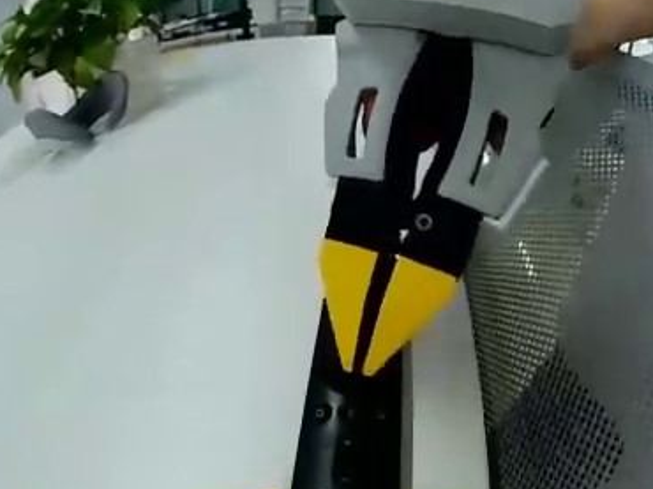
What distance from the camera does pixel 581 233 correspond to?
172mm

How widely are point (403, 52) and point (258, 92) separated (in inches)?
18.83

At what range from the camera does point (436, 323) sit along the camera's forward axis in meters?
0.18

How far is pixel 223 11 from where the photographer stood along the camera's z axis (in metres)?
1.37

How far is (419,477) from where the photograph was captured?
0.383 feet

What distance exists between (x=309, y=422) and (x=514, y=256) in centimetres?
16.0

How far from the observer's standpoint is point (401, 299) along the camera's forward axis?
0.12 meters

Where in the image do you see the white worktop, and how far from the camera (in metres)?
(82, 353), 0.168 metres

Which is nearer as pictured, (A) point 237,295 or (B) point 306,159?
(A) point 237,295

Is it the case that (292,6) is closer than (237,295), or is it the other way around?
(237,295)

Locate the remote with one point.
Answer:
[346, 459]

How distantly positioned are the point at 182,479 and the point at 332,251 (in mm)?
107

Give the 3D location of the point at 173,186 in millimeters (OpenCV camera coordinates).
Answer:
(-133, -55, 307)

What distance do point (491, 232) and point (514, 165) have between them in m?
0.13

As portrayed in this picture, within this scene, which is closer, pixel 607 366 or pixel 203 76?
pixel 607 366

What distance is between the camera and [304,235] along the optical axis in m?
0.24

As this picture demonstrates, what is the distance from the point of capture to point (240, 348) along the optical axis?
6.69 inches

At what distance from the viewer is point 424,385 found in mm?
150

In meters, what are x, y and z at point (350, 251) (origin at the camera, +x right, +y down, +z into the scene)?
(0.008, 0.002, 0.130)
